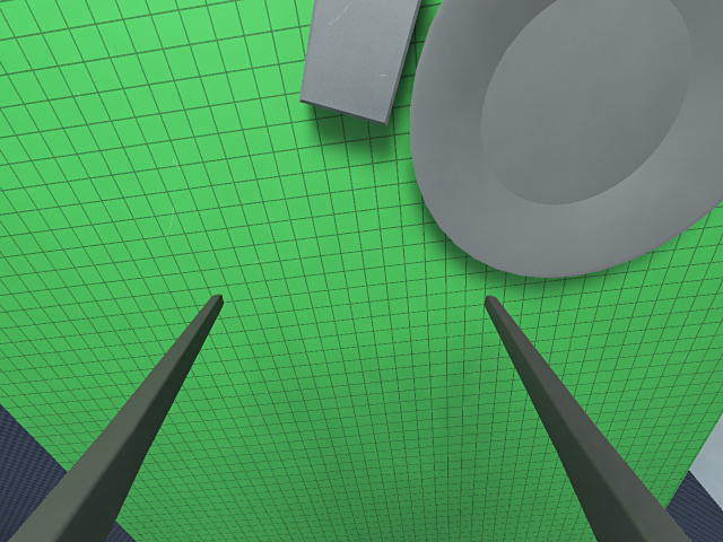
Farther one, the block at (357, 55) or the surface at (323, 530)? the surface at (323, 530)
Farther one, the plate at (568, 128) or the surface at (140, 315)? the surface at (140, 315)
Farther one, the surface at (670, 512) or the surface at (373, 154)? the surface at (670, 512)
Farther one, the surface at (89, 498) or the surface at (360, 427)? the surface at (360, 427)
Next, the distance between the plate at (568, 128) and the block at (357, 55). 106 millimeters
